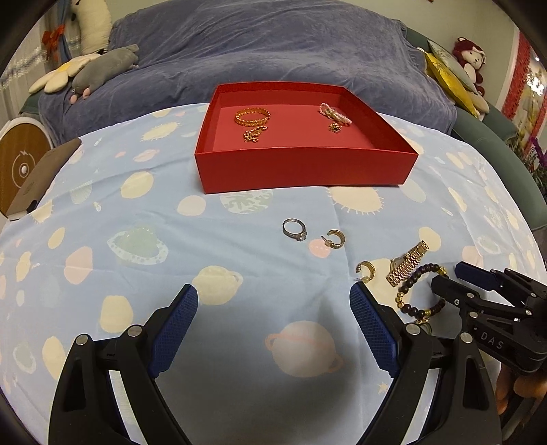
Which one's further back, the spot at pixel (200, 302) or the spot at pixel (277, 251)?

The spot at pixel (277, 251).

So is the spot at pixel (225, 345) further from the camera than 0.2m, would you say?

Nope.

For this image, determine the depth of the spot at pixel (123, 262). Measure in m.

0.152m.

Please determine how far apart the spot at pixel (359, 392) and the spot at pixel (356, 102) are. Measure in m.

0.389m.

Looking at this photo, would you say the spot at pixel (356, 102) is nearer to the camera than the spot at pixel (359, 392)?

Nope.

